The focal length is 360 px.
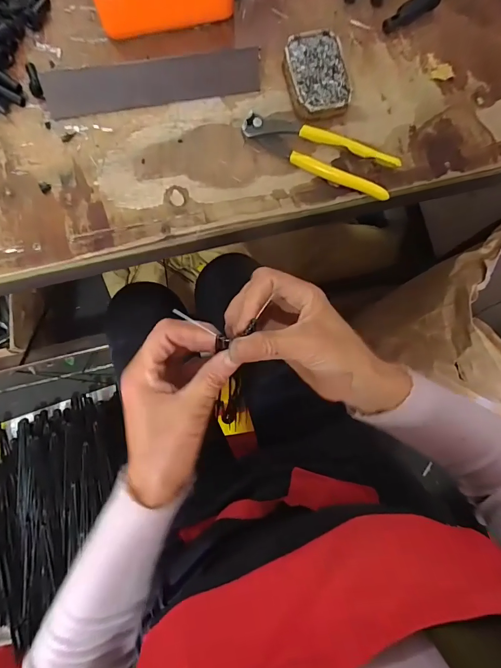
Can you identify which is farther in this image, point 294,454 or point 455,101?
point 294,454

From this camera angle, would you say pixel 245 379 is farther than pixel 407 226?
No

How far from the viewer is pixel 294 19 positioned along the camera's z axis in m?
0.395

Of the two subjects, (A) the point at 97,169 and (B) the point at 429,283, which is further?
(B) the point at 429,283

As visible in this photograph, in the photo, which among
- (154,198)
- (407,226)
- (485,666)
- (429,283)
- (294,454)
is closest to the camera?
(485,666)

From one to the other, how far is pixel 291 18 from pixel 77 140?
270 mm

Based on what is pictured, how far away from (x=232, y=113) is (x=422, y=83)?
0.211m

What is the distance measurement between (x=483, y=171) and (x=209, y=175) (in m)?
0.290

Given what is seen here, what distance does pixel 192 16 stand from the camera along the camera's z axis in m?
0.381

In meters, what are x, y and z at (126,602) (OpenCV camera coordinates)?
(-0.102, 0.222, 0.296)

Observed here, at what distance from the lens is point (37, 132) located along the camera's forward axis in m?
0.370

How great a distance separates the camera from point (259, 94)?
1.278 feet

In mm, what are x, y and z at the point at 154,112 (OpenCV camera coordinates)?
(-102, -235, 381)

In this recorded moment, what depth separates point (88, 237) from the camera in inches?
14.15

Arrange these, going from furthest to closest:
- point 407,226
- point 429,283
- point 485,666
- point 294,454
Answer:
point 407,226 → point 429,283 → point 294,454 → point 485,666

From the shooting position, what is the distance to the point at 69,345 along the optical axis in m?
0.906

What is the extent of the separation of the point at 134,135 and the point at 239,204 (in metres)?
0.133

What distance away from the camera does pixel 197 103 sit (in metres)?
0.386

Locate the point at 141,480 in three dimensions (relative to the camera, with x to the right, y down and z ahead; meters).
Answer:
(-0.077, 0.103, 0.251)

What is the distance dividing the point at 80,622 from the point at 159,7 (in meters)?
0.567

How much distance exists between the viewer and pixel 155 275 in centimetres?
104.4

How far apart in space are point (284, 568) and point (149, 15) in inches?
20.57

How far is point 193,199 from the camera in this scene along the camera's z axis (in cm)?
37.2
